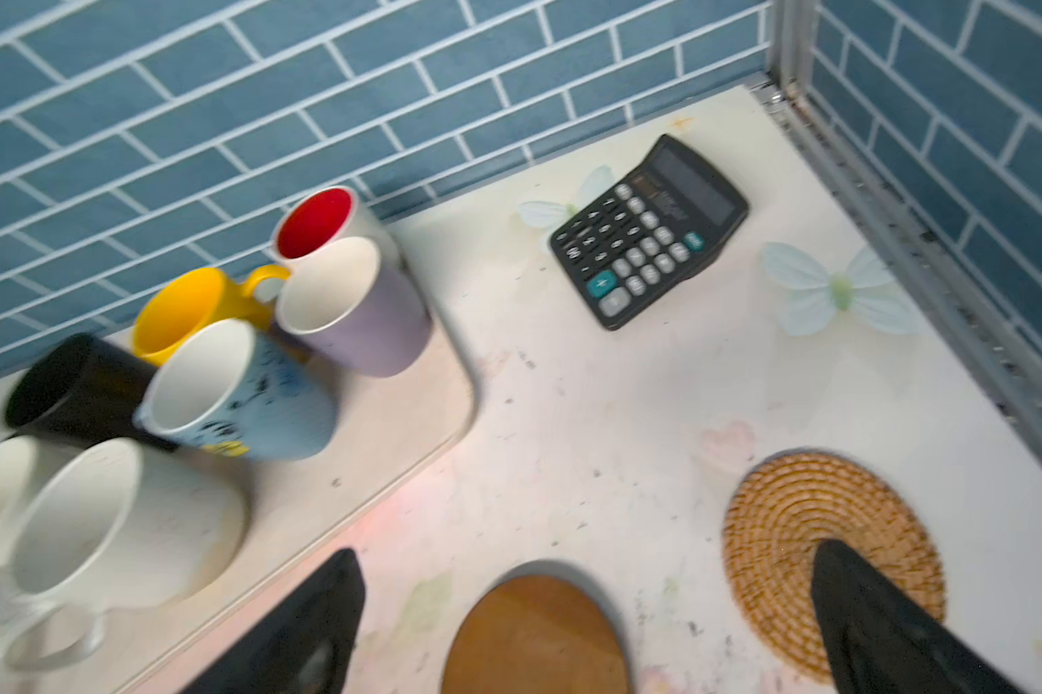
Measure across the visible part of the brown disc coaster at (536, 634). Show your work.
Physical span ≈ 9.9 cm
Edge pixels: (456, 634), (617, 634)
Span in pixels = 617 - 456 = 161 px
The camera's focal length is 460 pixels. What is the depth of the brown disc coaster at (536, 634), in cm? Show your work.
Distance from the camera = focal length × physical span / span in pixels = 460 × 9.9 / 161 = 28.3 cm
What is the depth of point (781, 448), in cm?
29.4
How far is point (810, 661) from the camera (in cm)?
23.4
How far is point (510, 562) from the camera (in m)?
0.30
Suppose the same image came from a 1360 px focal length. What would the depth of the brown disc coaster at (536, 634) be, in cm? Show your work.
Distance from the camera = focal length × physical span / span in pixels = 1360 × 9.9 / 161 = 83.6 cm
